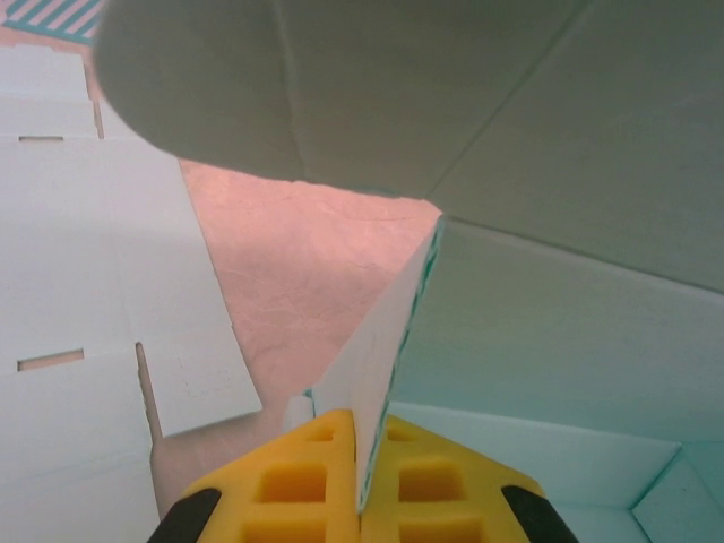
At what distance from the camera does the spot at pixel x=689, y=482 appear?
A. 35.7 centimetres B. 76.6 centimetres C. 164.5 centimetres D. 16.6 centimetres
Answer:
D
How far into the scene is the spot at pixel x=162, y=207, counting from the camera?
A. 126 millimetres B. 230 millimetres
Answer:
B
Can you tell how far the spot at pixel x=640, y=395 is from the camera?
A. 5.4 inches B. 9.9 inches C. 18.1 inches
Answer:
A
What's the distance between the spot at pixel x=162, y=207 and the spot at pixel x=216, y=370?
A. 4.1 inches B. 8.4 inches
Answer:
A
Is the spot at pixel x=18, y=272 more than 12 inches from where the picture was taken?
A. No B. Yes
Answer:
A
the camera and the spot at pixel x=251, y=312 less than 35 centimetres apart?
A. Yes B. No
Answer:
A
